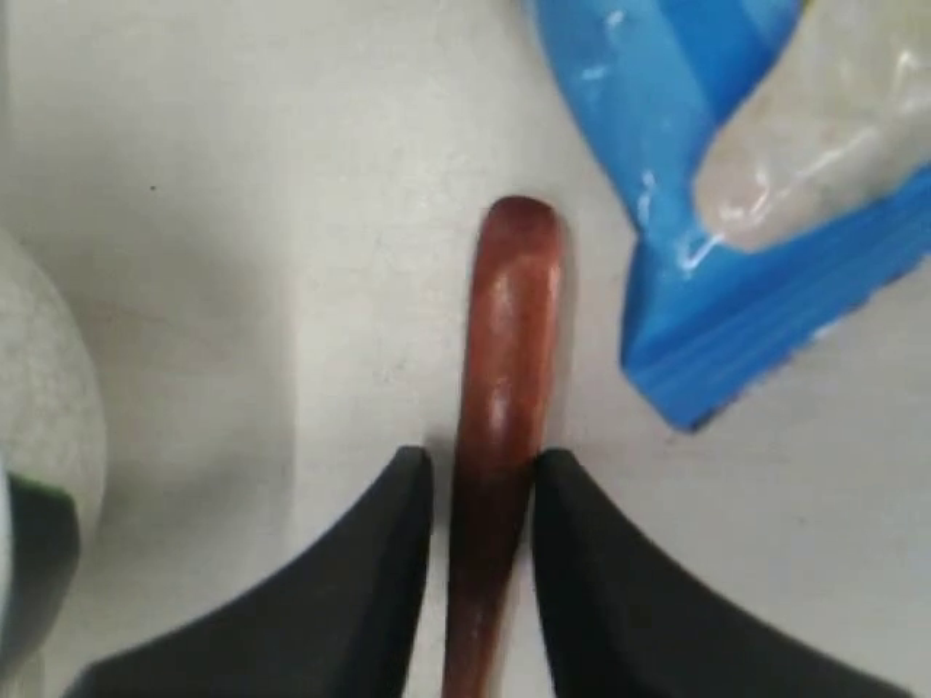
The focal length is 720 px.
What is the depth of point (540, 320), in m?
0.110
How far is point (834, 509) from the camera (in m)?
0.119
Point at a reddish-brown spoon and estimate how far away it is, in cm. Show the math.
Pixel: (518, 258)
Opposite edges: (457, 444), (537, 452)
Size in the image = sqrt((537 - 457)**2 + (452 - 444)**2) = 80 px
True size ~ 1.3 cm
Distance from the camera = focal length * true size / size in the image = 720 * 1.3 / 80 = 11.7 cm
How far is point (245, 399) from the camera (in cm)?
13.7
